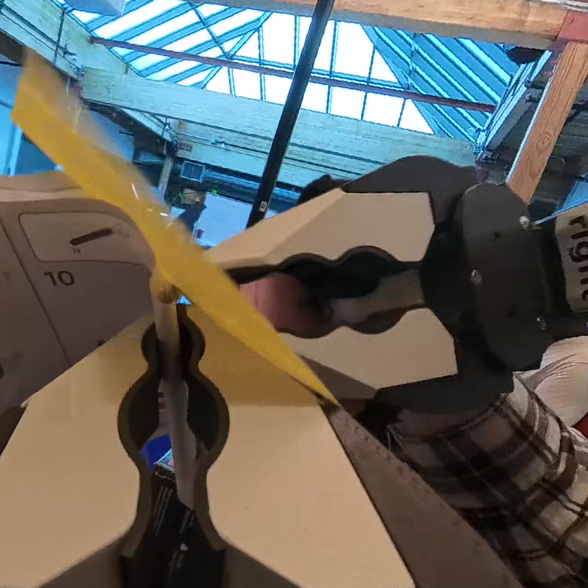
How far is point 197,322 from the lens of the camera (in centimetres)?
11.7

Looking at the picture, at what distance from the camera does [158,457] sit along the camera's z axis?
0.43 m

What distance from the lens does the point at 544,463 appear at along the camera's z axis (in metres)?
0.34

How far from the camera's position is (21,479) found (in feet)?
0.22

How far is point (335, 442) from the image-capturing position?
0.287 ft

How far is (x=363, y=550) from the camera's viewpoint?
0.224 ft

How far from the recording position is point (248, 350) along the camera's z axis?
4.32 inches

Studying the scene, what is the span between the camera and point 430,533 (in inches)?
2.88
